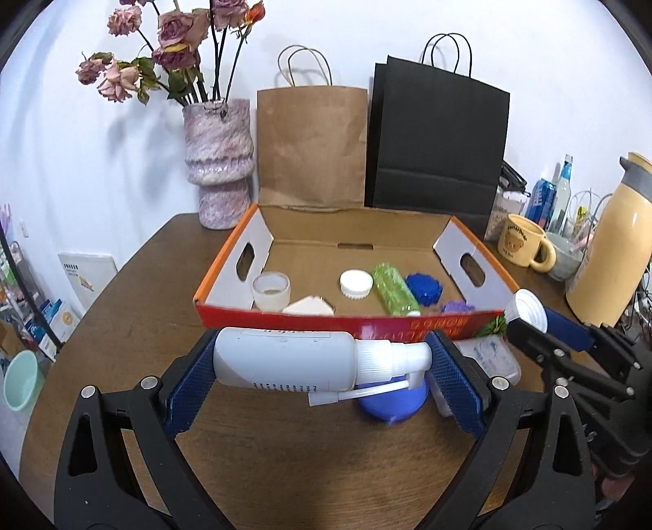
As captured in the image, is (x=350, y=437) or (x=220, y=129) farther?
(x=220, y=129)

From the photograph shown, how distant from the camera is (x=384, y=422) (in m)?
0.173

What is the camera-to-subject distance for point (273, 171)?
44.7 cm

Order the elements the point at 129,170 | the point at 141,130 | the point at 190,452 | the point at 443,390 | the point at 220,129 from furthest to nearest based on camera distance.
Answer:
the point at 129,170 → the point at 141,130 → the point at 220,129 → the point at 190,452 → the point at 443,390

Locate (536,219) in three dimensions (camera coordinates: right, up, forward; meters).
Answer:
(0.586, 0.107, 0.502)

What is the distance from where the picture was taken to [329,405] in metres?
0.188

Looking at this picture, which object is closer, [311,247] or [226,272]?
[226,272]

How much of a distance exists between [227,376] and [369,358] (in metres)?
0.060

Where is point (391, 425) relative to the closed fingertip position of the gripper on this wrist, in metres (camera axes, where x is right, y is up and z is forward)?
(0.057, -0.104, 0.040)

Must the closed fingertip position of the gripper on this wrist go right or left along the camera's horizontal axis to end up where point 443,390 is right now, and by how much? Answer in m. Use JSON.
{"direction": "right", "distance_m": 0.048}

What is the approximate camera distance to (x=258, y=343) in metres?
0.094

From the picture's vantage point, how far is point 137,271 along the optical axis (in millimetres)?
323

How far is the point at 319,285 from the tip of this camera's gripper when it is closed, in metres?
0.195

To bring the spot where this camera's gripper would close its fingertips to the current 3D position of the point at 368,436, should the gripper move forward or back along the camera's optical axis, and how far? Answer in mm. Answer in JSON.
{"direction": "forward", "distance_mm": 33}

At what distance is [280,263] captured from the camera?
0.360 meters

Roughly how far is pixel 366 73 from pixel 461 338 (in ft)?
1.549

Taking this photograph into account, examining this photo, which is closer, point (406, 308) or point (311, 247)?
point (406, 308)

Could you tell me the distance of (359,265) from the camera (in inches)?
14.48

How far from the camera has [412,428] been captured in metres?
0.166

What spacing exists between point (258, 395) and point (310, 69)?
0.521 m

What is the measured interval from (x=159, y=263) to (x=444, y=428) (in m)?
0.438

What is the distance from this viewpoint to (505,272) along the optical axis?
24.2 cm

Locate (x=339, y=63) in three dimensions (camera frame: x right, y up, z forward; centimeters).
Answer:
(3.0, 37.4, 37.5)

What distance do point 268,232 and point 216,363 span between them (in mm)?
315

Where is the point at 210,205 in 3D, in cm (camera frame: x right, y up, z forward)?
(-20.9, 9.7, 41.9)

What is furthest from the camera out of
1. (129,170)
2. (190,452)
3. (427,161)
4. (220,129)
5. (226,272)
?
(129,170)

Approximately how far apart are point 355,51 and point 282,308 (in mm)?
473
